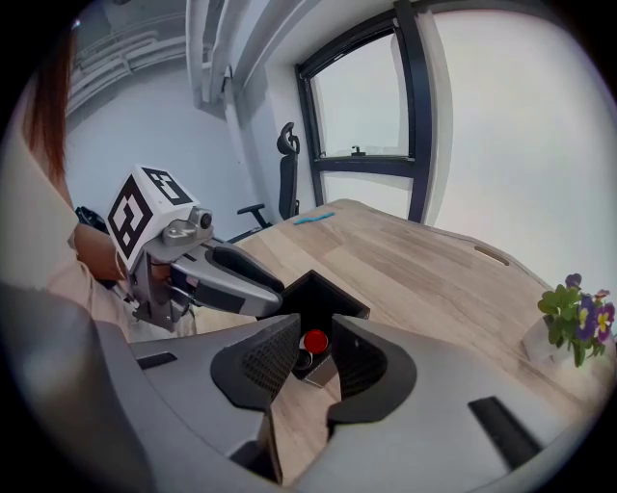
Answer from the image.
If you stretched a string from the spot at x=262, y=146 straight to the pen holder at x=322, y=294, how long would it be?
160.5 cm
Okay, the pen holder at x=322, y=294 versus the spot at x=424, y=206: which one's closer to the camera?
the pen holder at x=322, y=294
Which object lies further away from the lens, the spot at x=394, y=183 or the spot at x=262, y=146?
the spot at x=262, y=146
How far is the spot at x=424, y=206 located from the spot at x=287, y=246?
69.3 cm
In this picture, how far from the camera is the spot at x=362, y=158?
82.1 cm
between the spot at x=182, y=256 and the spot at x=287, y=246 which is further from camera
the spot at x=287, y=246
Give me the range from the camera to the spot at x=383, y=136.
68.3 cm
